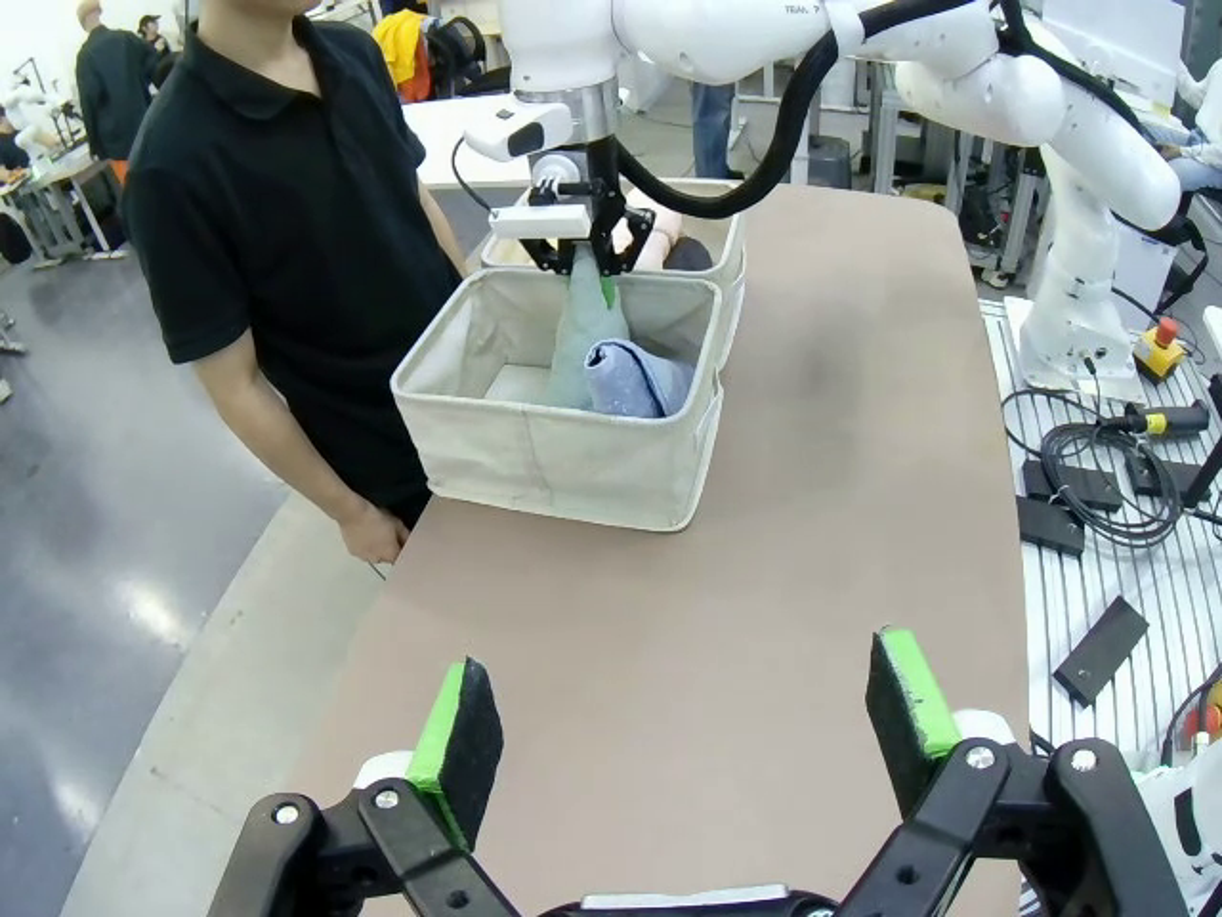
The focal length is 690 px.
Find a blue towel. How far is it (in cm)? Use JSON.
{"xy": [634, 383], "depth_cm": 56.3}
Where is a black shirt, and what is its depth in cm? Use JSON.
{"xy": [277, 220], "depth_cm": 62.8}
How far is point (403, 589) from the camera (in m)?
0.631
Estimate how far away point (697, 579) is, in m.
0.607
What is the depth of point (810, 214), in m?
1.032
